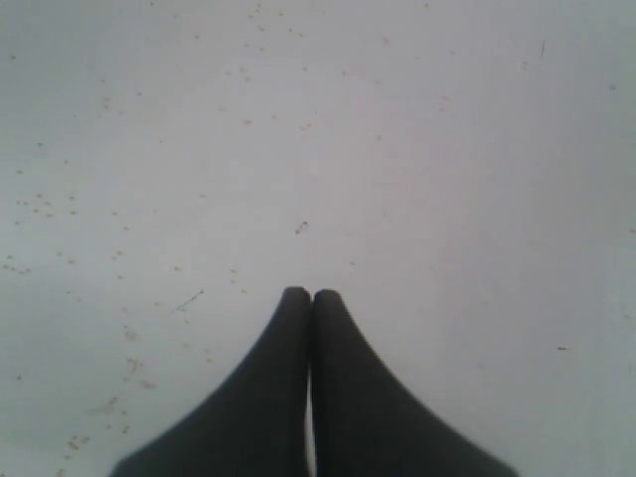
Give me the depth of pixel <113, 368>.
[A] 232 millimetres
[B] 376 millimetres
A
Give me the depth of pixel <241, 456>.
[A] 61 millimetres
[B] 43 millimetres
A
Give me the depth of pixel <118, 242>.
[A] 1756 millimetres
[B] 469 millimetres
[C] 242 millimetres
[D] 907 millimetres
C
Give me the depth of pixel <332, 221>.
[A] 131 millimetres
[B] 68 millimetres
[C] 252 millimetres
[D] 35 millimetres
C
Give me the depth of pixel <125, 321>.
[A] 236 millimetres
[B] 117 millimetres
A
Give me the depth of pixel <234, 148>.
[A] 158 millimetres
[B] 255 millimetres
B
